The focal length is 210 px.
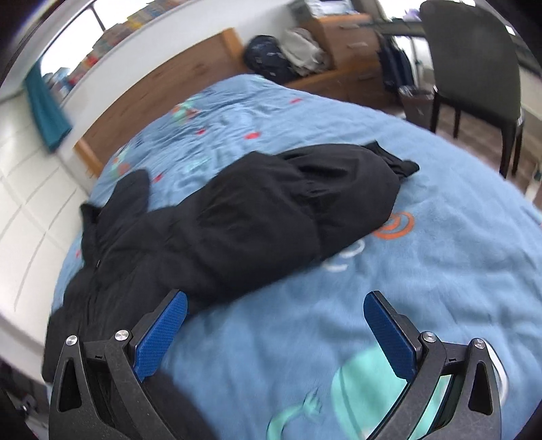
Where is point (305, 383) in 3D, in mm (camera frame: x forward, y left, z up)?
(140, -26, -131)

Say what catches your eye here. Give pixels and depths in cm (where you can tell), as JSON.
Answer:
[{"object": "dark chair", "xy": [473, 64]}, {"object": "bed", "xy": [440, 237], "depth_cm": 16.6}]

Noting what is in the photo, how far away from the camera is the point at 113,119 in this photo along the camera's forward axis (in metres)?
1.05

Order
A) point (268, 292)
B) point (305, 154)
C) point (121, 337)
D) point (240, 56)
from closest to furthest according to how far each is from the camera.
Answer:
point (121, 337)
point (268, 292)
point (305, 154)
point (240, 56)

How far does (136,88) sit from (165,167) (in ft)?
3.57

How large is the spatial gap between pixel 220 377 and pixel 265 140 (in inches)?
16.73

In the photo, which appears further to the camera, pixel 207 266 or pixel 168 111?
pixel 168 111

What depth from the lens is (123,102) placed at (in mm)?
1007

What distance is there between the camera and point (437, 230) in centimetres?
17.2

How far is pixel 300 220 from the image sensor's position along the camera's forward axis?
20.1cm

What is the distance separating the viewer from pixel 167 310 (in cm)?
8.6

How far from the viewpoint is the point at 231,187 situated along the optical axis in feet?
0.86

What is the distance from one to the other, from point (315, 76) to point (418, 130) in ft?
3.91

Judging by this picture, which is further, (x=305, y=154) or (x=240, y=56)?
(x=240, y=56)

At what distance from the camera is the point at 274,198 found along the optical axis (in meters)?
0.22

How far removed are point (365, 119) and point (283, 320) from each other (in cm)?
38.0

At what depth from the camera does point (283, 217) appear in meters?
0.21

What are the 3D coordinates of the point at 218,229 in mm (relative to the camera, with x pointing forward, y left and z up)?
(242, 67, 0)
